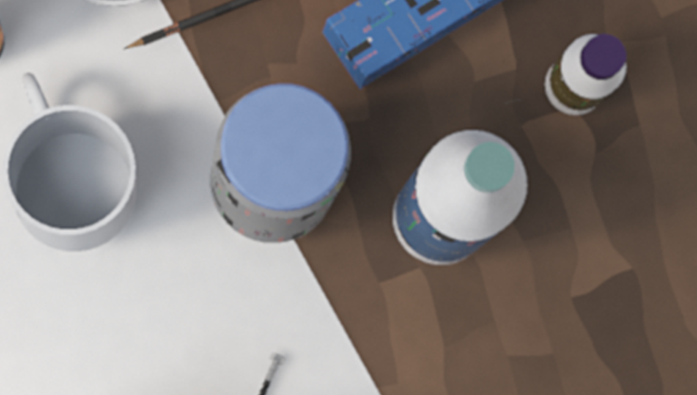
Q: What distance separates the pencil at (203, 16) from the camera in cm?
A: 139cm
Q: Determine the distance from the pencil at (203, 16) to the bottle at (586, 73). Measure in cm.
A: 28cm
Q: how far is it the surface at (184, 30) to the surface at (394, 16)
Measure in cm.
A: 15cm
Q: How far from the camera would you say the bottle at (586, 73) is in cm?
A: 133cm
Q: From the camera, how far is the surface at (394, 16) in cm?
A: 137cm
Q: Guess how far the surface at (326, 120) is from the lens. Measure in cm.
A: 124cm
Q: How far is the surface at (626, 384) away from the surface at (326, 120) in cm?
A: 32cm
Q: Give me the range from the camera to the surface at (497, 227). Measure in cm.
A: 124cm
